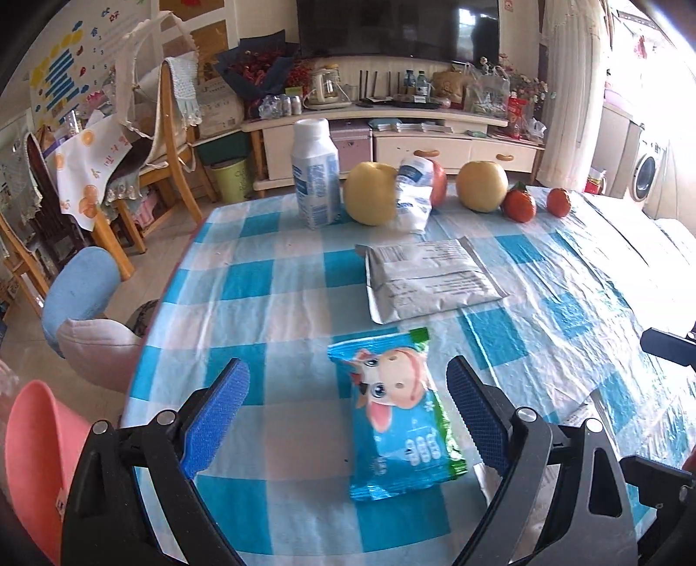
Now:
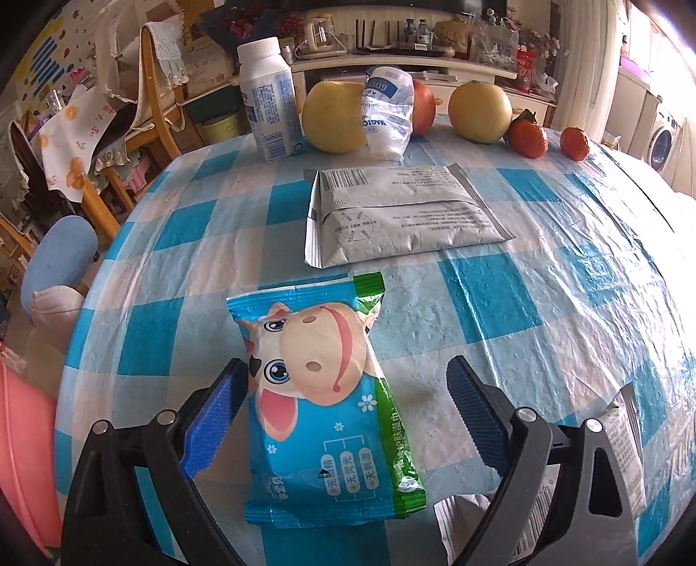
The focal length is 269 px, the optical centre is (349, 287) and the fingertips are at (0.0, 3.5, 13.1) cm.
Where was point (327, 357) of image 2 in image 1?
[406, 379]
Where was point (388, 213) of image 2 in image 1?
[423, 283]
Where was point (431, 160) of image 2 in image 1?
[445, 233]
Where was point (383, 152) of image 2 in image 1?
[411, 229]
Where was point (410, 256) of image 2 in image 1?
[438, 313]
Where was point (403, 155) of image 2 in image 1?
[424, 229]
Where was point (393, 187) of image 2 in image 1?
[424, 262]
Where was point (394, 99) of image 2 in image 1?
[419, 183]
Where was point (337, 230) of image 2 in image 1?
[391, 296]
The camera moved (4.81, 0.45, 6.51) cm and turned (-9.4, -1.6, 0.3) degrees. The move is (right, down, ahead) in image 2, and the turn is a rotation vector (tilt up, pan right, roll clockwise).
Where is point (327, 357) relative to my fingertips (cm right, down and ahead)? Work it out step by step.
Same point in image 1: (406, 379)
Lens distortion: small
Without the rotation = (406, 379) rotated by (9.4, 1.6, -0.3) degrees = (412, 332)
Disparity in x = 412 - 327 = 85 px
Pixels from centre = 412 - 349 = 63 px
Depth = (focal length * move right - pixels from centre * move ahead) / disparity = (269 * 4.81 - 63 * 6.51) / 85 = (1293.89 - 410.13) / 85 = 883.76 / 85 = 10.4 cm
Right of the camera = (x - centre x) * depth / focal length = (327 - 349) * 10.4 / 269 = -0.9 cm
Down from the camera = (y - centre y) * depth / focal length = (357 - 287) * 10.4 / 269 = 2.7 cm
From the fingertips = (right, down, depth) - fingertips = (-0.9, 2.7, 10.4) - (0.0, 3.5, 13.1) = (-0.9, -0.8, -2.7) cm
Would closing now pinch that exact spot? maybe
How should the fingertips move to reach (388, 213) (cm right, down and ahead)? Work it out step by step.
Same point in image 1: (423, 283)
Lens distortion: small
Without the rotation = (423, 283) rotated by (9.4, 1.6, -0.3) degrees = (432, 238)
Disparity in x = 432 - 388 = 44 px
Pixels from centre = 432 - 349 = 83 px
Depth = (focal length * move right - pixels from centre * move ahead) / disparity = (269 * 4.81 - 83 * 6.51) / 44 = (1293.89 - 540.33) / 44 = 753.56 / 44 = 17.1 cm
Right of the camera = (x - centre x) * depth / focal length = (388 - 349) * 17.1 / 269 = 2.5 cm
Down from the camera = (y - centre y) * depth / focal length = (213 - 287) * 17.1 / 269 = -4.7 cm
From the fingertips = (right, down, depth) - fingertips = (2.5, -4.7, 17.1) - (0.0, 3.5, 13.1) = (2.5, -8.2, 4.0) cm
Would closing now pinch that exact spot? no
